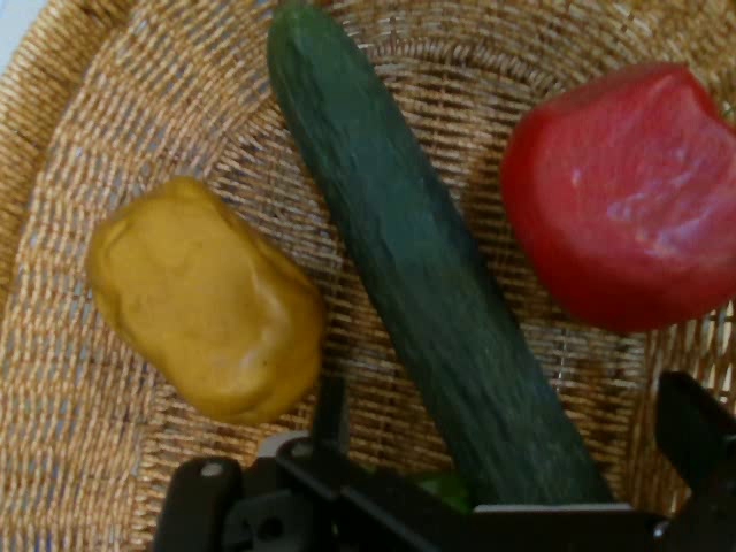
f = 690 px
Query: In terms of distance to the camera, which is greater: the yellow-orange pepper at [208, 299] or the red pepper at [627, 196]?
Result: The yellow-orange pepper, it's more distant.
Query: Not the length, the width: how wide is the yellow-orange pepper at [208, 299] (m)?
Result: Approximately 0.053 m.
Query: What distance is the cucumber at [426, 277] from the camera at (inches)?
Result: 8.3 in.
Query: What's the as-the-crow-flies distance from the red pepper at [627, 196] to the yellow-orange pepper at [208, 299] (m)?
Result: 0.127 m
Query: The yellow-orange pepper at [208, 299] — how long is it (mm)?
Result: Roughly 89 mm at its longest.
